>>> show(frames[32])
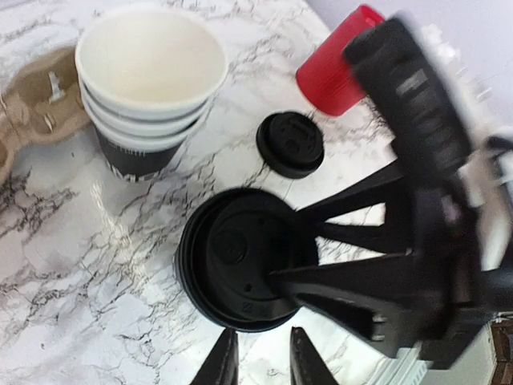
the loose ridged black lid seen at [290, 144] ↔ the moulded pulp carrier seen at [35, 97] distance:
29.0 centimeters.
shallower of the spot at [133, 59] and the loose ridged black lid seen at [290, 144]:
The spot at [133, 59].
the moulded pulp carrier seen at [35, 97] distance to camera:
19.5 centimeters.
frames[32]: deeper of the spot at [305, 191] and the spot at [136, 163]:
The spot at [305, 191].
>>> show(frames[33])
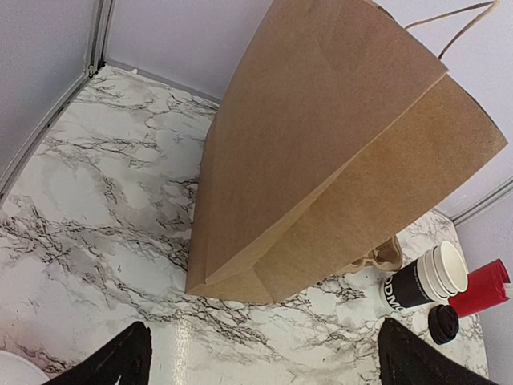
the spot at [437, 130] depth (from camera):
12.7 centimeters.
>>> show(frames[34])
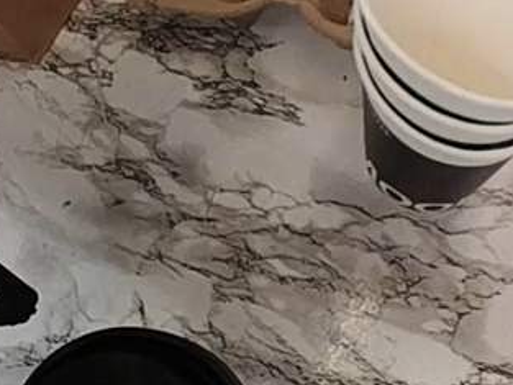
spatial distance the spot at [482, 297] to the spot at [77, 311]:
21.8 centimeters.
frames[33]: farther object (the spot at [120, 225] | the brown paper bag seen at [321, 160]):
The spot at [120, 225].
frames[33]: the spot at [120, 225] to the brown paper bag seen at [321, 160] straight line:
26.1 centimeters.
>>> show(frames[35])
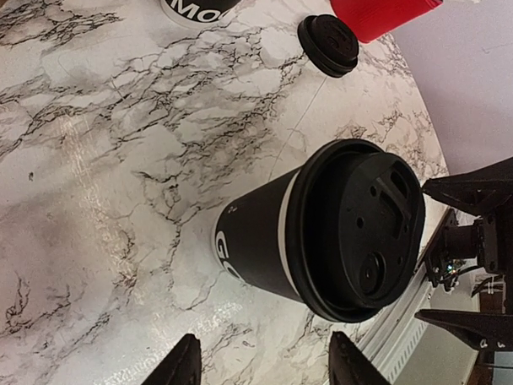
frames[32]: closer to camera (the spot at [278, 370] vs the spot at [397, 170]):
The spot at [397, 170].
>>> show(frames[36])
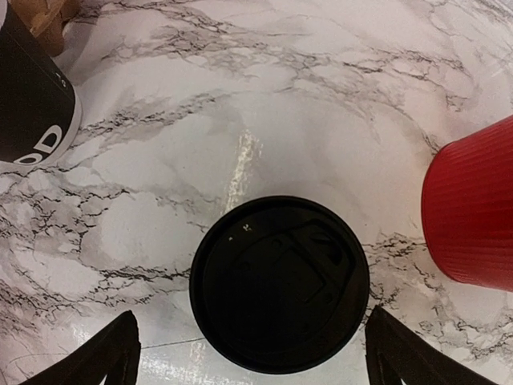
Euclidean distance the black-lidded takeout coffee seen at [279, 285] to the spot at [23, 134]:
14.9 centimeters.
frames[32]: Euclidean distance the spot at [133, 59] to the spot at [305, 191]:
24.4 centimeters.
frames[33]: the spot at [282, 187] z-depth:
15.9 centimeters.
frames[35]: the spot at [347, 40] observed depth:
31.9 centimeters.
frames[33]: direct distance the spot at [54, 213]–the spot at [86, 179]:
6.2 centimeters.
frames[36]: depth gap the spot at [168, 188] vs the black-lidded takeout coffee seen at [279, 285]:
3.7 centimeters.
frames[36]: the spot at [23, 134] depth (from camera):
10.9 centimeters.
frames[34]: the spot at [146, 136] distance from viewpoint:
32.8 centimeters.
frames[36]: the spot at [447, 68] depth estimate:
17.4 centimeters.
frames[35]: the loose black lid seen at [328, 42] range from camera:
29.6 centimeters.
